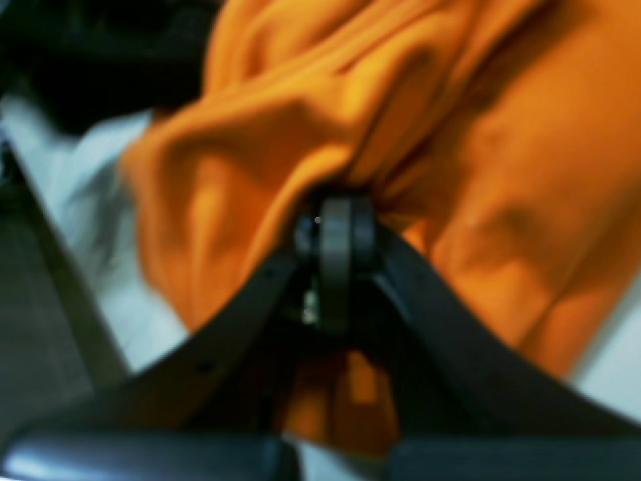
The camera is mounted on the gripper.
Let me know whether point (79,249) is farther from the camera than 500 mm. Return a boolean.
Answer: False
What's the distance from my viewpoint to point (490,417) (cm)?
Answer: I'd say 4.7 cm.
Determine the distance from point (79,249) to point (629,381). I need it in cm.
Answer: Straight line: 30.1 cm.
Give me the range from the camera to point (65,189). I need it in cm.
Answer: The camera is 28.6 cm from point (65,189).
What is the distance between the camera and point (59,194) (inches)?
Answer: Depth: 11.4 in.
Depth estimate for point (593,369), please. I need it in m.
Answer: Looks like 0.094 m.
